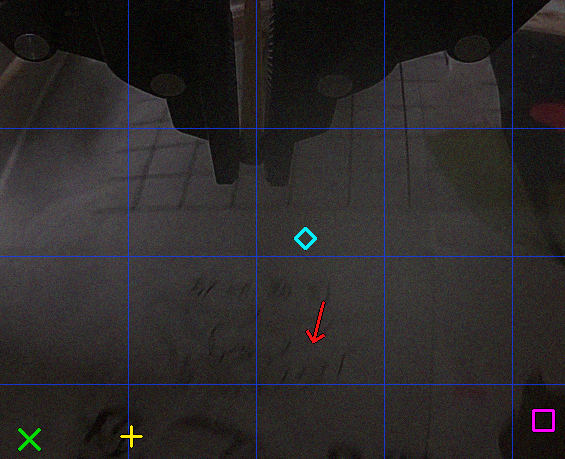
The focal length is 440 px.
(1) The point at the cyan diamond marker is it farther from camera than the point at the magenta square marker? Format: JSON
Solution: {"value": true}
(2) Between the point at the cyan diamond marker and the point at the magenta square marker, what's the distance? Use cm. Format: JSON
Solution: {"value_cm": 18.7}
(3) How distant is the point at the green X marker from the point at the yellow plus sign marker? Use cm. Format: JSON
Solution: {"value_cm": 9.1}
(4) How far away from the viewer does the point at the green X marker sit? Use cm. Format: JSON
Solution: {"value_cm": 25.8}
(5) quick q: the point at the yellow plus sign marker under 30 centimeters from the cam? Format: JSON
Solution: {"value": true}
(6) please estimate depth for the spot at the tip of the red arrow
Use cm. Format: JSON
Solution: {"value_cm": 25.5}
